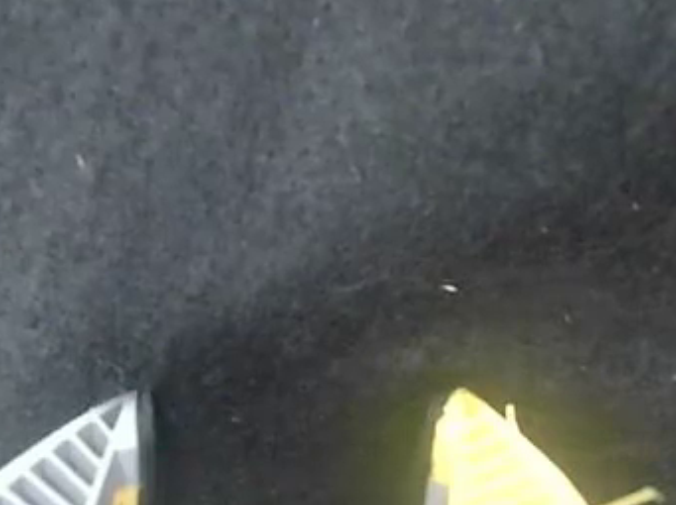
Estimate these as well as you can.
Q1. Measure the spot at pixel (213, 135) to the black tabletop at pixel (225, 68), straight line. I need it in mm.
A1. Roughly 8 millimeters.

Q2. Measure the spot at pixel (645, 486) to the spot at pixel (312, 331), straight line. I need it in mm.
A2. Roughly 49 millimeters.

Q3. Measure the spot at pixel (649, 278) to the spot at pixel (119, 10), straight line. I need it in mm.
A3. Roughly 74 millimeters.

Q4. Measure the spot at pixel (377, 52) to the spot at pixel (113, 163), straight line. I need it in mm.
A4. Roughly 35 millimeters.

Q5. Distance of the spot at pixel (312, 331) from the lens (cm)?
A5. Roughly 11.7 centimeters.

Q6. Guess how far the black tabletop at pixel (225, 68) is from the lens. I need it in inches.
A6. Roughly 4.3 inches.

